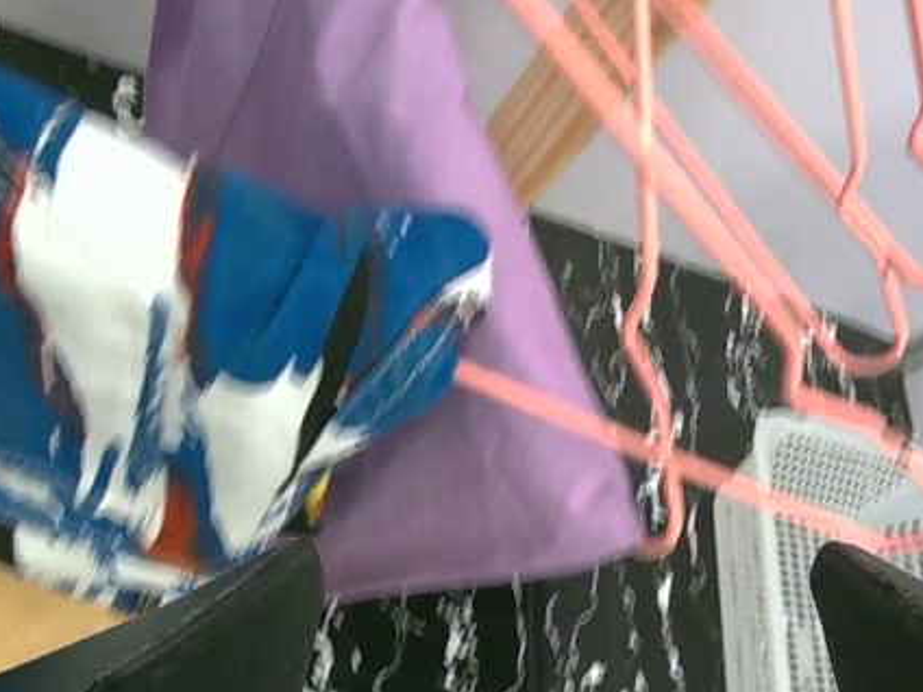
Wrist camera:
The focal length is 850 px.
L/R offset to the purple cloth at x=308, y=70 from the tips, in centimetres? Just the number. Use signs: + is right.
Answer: -9.3
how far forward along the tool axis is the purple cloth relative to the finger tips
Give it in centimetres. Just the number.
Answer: 20.3
